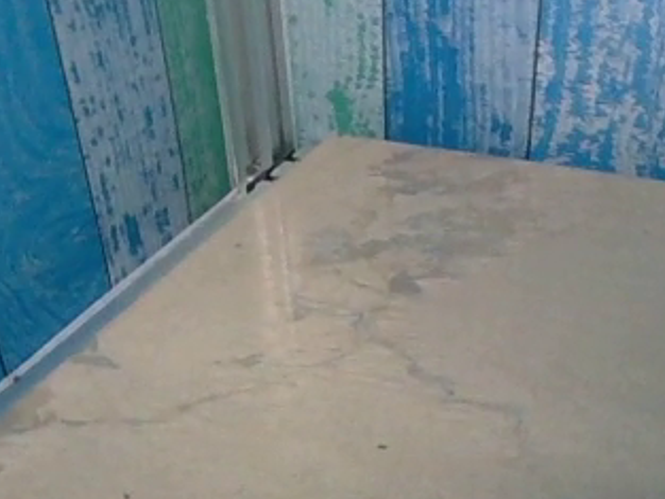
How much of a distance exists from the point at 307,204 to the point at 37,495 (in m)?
0.217

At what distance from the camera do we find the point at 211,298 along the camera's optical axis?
14.99 inches

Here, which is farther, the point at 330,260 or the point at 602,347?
the point at 330,260

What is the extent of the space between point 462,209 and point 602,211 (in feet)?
0.244

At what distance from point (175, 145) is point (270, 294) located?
0.163 meters

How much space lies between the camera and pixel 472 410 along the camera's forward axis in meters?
0.302

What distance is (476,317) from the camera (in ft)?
1.155

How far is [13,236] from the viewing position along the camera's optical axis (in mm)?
401

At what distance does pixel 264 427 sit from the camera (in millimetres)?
304

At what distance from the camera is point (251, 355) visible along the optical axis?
342mm

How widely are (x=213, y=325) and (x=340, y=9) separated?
24.4 cm

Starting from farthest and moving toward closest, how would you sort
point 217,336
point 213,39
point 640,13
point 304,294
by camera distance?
1. point 213,39
2. point 640,13
3. point 304,294
4. point 217,336

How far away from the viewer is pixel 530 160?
507 millimetres

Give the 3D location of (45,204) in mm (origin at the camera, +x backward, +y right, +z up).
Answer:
(-418, -135, 20)

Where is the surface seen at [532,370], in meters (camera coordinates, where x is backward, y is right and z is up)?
(-0.319, 0.079, -0.048)

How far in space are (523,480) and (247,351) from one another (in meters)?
0.129

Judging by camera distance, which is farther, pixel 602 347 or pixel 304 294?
pixel 304 294

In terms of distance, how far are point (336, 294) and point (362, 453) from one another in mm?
103

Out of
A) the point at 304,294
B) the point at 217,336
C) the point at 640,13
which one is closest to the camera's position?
the point at 217,336

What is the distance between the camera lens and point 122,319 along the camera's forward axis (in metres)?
0.372

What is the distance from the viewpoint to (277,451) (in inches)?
11.52

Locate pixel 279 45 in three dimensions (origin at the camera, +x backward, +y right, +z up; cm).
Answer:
(-54.0, -3.2, 12.7)
